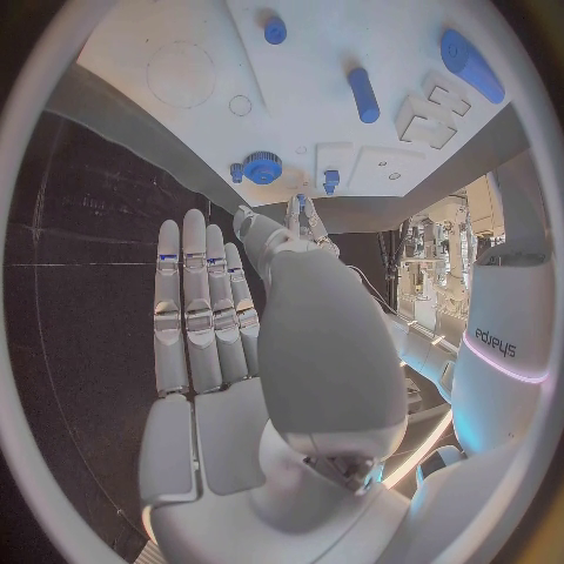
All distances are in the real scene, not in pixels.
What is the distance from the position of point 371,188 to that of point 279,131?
0.226 metres

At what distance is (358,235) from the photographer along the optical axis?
0.721 meters

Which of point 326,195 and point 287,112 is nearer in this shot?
point 287,112

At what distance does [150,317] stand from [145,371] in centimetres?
18.0

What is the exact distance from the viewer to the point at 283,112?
0.430 feet

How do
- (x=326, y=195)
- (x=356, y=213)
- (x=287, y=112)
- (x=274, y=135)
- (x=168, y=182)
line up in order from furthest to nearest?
(x=168, y=182) → (x=356, y=213) → (x=326, y=195) → (x=274, y=135) → (x=287, y=112)

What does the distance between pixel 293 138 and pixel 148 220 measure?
639 millimetres

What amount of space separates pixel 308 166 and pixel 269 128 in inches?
3.65

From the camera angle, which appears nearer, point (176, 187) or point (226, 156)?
point (226, 156)

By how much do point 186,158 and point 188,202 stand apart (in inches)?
24.36

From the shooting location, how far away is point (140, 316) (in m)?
0.478

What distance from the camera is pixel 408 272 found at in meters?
2.582

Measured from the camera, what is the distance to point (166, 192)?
56.3 centimetres

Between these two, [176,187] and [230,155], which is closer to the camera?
[230,155]

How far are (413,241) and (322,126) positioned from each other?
369.7 centimetres

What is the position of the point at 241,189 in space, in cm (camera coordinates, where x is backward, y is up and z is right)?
(-29.6, 14.9, -7.1)

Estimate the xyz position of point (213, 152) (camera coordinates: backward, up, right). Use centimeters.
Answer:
(-18.1, 14.3, -8.7)

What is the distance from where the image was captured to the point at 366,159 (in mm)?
191

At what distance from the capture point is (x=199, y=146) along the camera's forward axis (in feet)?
0.541

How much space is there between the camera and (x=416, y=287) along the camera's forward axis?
2416 mm

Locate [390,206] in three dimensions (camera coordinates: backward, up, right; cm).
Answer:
(-35.6, 16.8, 31.7)

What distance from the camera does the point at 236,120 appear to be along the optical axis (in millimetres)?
138

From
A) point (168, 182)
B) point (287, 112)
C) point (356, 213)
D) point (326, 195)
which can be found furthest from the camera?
point (168, 182)
